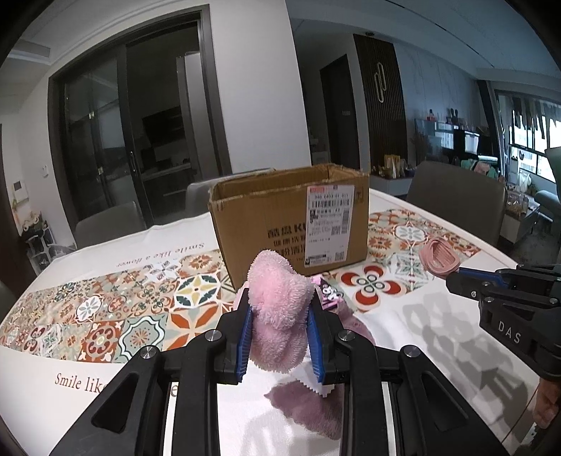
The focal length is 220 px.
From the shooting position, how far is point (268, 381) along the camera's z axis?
0.611 feet

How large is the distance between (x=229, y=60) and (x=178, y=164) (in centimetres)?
238.3

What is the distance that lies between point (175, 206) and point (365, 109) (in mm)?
3025

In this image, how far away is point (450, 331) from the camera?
7.43 inches

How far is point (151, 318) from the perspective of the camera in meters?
0.286

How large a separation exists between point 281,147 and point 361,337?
1.540 meters

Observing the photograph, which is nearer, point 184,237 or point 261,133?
point 184,237

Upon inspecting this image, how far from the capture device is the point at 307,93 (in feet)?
10.936

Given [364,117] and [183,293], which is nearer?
[183,293]

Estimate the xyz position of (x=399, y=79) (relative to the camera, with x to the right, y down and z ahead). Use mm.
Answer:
(1576, -2003, 2103)

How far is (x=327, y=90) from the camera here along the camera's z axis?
298.3 centimetres

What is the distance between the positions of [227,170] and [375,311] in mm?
1412

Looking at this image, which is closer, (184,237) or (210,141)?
(184,237)

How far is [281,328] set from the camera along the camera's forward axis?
0.092m

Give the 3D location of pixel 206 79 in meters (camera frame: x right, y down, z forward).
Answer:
(-0.508, -1.040, 1.203)

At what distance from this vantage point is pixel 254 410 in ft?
0.508

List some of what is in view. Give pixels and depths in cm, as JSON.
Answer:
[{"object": "fluffy pink cloth", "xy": [278, 307], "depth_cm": 9.4}]

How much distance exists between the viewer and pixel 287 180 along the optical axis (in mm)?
419
